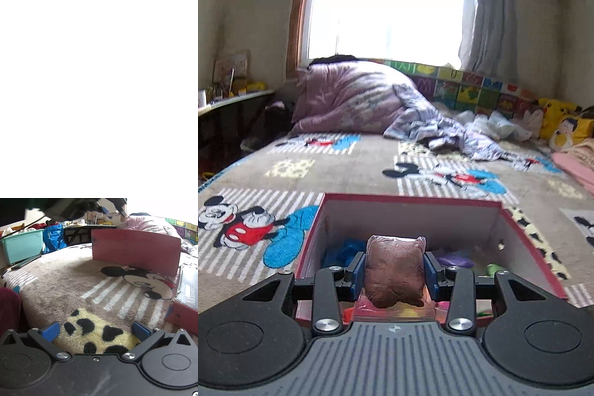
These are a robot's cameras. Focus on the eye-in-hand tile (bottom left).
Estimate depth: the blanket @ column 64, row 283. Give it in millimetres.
233 millimetres

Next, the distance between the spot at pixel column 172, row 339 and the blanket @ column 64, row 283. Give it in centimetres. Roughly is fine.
22 centimetres

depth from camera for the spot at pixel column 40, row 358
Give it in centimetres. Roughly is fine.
5 centimetres

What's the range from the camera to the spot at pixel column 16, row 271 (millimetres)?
354 millimetres

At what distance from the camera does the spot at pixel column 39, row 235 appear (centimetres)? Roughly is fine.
96 centimetres

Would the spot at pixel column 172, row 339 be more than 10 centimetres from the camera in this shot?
no

